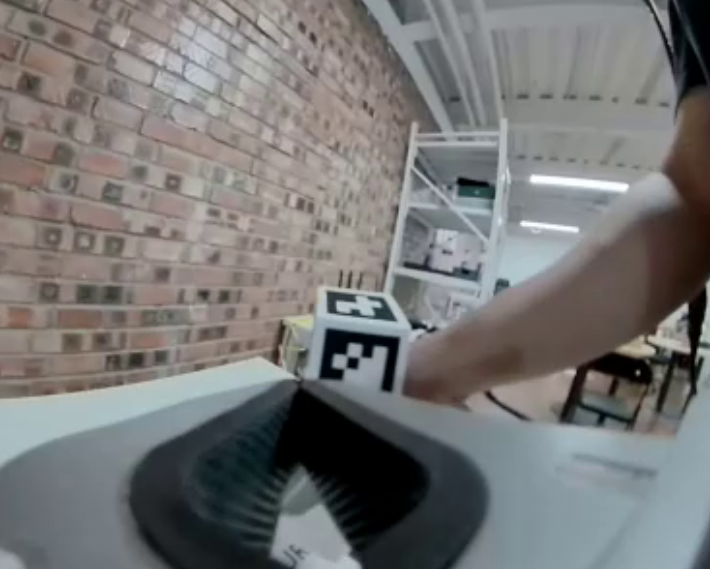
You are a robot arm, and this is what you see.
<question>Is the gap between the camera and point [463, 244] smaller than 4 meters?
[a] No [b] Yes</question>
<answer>b</answer>
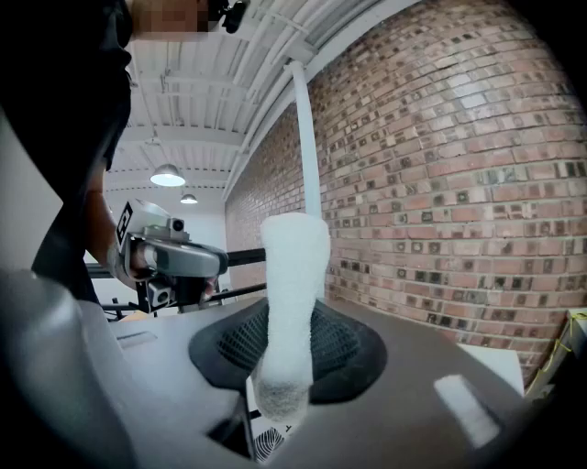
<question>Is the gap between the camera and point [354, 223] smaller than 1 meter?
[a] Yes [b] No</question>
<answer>a</answer>
